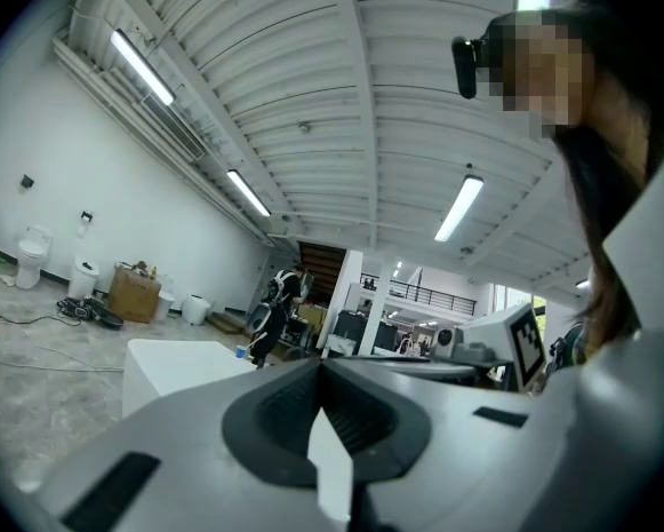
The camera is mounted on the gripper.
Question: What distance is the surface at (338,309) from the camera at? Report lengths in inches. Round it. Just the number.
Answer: 153

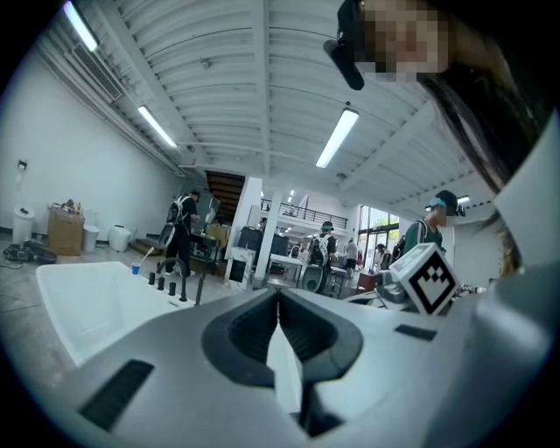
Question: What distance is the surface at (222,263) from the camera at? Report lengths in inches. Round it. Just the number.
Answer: 113

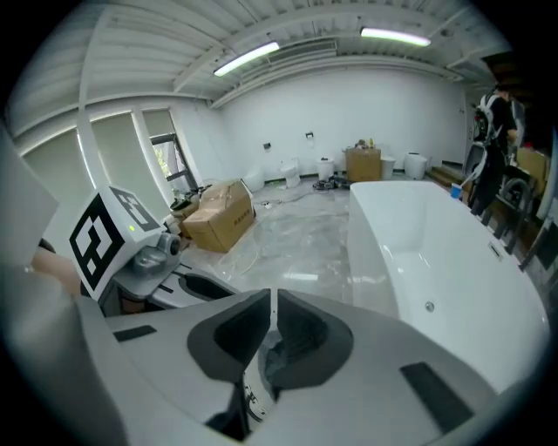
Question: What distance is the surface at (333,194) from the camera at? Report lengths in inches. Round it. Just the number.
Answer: 82

